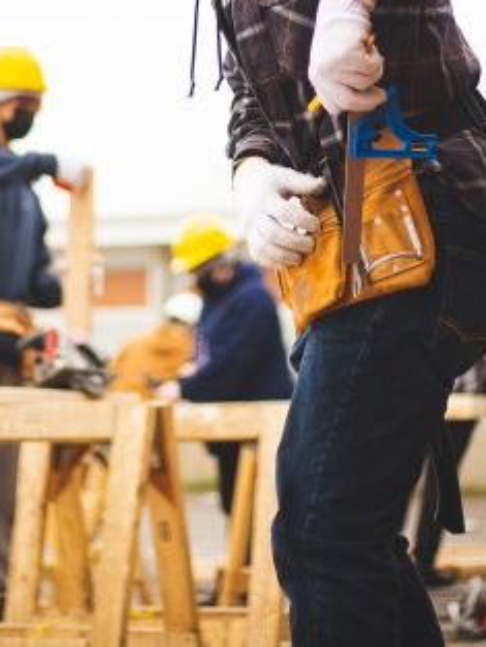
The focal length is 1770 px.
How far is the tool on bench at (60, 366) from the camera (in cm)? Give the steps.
Endpoints: (23, 353), (108, 370)
True size ≈ 35.4 cm
Size in pixels = √((108 - 23)² + (370 - 353)²) = 87 px
Depth = focal length · true size / size in pixels = 1770 · 35.4 / 87 = 720.2 cm
